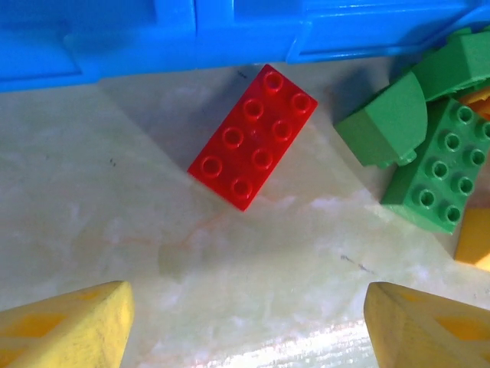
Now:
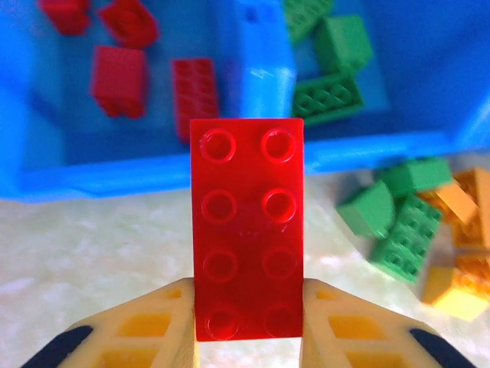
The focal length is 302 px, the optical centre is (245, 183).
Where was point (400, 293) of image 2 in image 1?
[426, 247]
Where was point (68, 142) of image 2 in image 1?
out of view
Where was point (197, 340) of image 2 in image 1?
on the gripper
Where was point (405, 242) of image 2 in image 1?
[442, 172]
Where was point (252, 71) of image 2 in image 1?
out of view
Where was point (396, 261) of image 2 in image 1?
[428, 200]
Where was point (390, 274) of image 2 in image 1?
[414, 221]
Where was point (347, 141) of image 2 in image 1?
out of view
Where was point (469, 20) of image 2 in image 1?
out of view
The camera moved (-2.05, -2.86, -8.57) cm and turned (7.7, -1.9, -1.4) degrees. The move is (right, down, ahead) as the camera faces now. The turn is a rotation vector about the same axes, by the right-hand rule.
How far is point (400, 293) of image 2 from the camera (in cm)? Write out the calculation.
In image 1: (426, 247)
Lens distortion: small
Without the rotation = (426, 247) rotated by (-7.7, 1.9, 1.4) degrees = (445, 298)
Shift in x = 445 - 400 = 45 px
Pixels from centre = 445 - 245 = 200 px
Depth = (focal length × move right - pixels from centre × move ahead) / shift = (302 × (-2.05) - 200 × (-8.57)) / 45 = (-619.1 - (-1714)) / 45 = 1094.9 / 45 = 24.3 cm
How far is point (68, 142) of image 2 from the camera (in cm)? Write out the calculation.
In image 1: out of view, so can't triangulate
Depth by eye ≈ 22.8 cm
